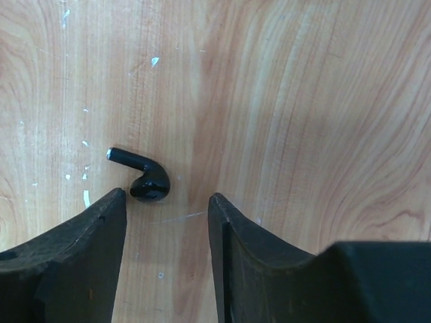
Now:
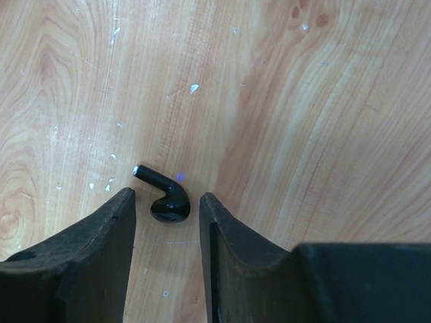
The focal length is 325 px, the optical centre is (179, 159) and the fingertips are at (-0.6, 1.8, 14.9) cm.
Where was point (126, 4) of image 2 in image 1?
out of view
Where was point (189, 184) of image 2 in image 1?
[165, 159]
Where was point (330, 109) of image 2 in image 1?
[294, 63]
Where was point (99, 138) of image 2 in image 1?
[68, 127]
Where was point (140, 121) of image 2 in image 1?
[106, 103]
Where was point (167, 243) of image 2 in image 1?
[154, 223]
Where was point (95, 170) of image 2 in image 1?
[68, 160]
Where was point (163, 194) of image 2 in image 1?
[141, 174]
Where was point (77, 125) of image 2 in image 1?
[42, 117]
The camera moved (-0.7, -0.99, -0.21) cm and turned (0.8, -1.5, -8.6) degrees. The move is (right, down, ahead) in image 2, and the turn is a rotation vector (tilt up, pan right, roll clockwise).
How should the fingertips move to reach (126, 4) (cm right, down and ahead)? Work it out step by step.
Same point in image 1: out of view, so can't triangulate
Depth by eye ≈ 13.3 cm
Right of the camera = (x - centre x) · depth / focal length = (126 - 179) · 13.3 / 325 = -2.2 cm
Down from the camera = (y - centre y) · depth / focal length = (4 - 159) · 13.3 / 325 = -6.3 cm
From the fingertips = (right, down, depth) - fingertips = (-2.2, -6.3, 13.3) - (-0.6, 1.8, 14.9) = (-1.6, -8.1, -1.6) cm
Would closing now pinch that exact spot? no
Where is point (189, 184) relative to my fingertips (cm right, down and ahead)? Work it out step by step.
Same point in image 1: (165, 159)
Lens distortion: small
Corrected for the turn = (165, 159) rotated by (-0.8, 1.5, 8.6) degrees = (173, 162)
Disparity in y = 162 - 184 = -22 px
Pixels from centre = 162 - 159 = 3 px
Depth = (focal length · move down - pixels from centre · move ahead) / disparity = (325 · (-0.99) - 3 · (-0.21)) / (-22) = (-321.75 - (-0.63)) / (-22) = -321.12 / (-22) = 14.6 cm
Right of the camera = (x - centre x) · depth / focal length = (189 - 179) · 14.6 / 325 = 0.4 cm
Down from the camera = (y - centre y) · depth / focal length = (184 - 159) · 14.6 / 325 = 1.1 cm
From the fingertips = (right, down, depth) - fingertips = (0.4, 1.1, 14.6) - (-0.6, 1.8, 14.9) = (1.0, -0.7, -0.3) cm
Would closing now pinch that exact spot? yes
